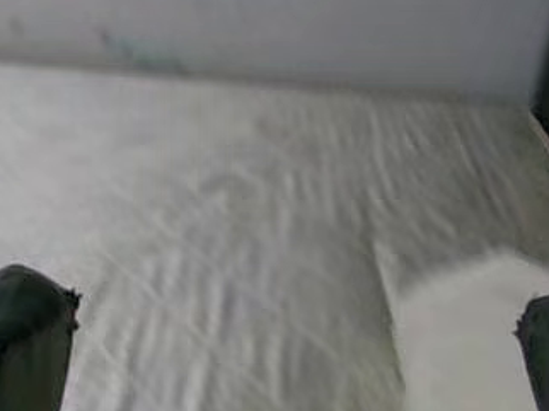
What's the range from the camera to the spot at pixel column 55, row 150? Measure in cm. 107.2 centimeters
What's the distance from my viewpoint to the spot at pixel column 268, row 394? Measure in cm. 65.1 centimeters
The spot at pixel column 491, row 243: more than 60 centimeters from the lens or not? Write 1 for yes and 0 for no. 1
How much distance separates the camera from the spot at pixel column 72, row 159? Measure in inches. 41.4 inches
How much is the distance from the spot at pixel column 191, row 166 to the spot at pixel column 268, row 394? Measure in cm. 48.2 centimeters
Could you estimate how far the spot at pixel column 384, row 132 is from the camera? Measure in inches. 47.6 inches
